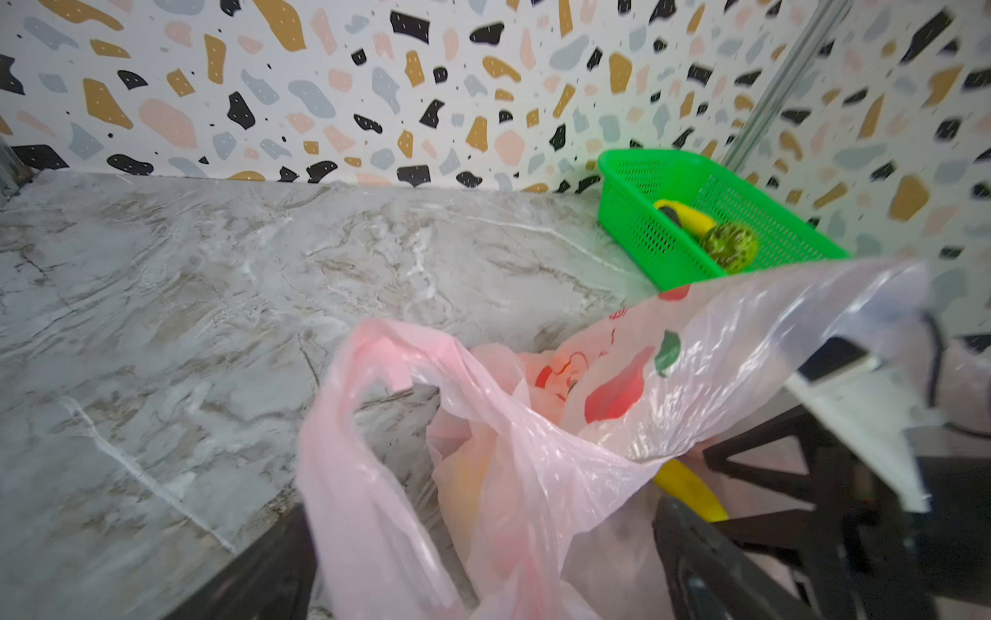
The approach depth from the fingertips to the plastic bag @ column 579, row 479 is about 4.8 cm.
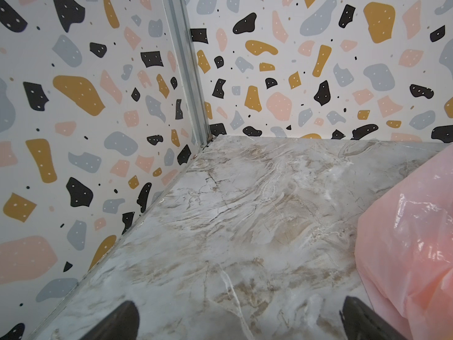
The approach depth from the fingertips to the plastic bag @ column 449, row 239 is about 5.5 cm.
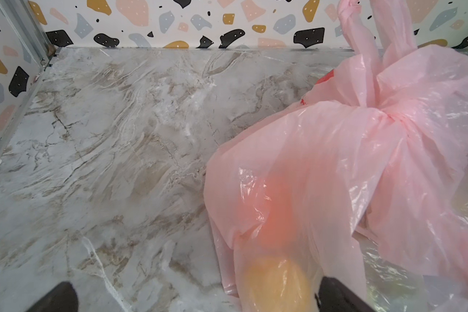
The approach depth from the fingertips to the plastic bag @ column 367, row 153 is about 7.2 cm.
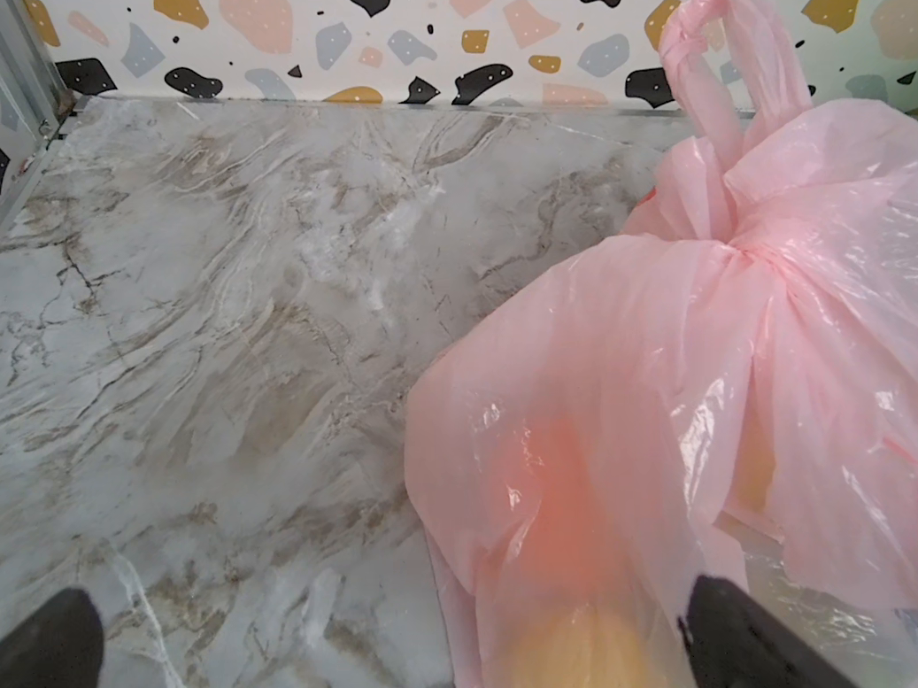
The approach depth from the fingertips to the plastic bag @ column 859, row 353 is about 7.2 cm.
